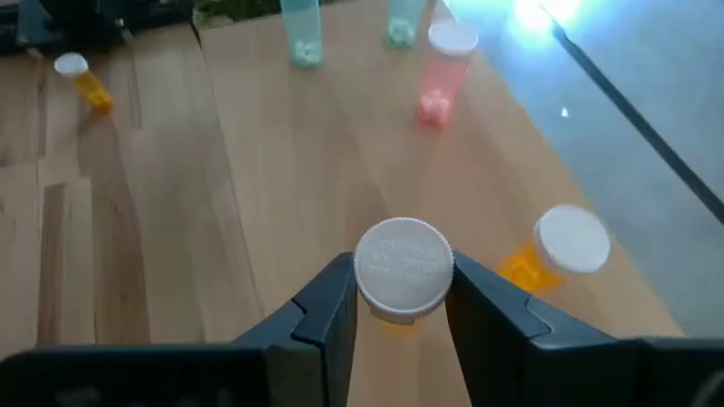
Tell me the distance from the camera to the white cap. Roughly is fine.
I'd estimate 9 centimetres.

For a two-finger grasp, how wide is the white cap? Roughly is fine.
About 3 centimetres across.

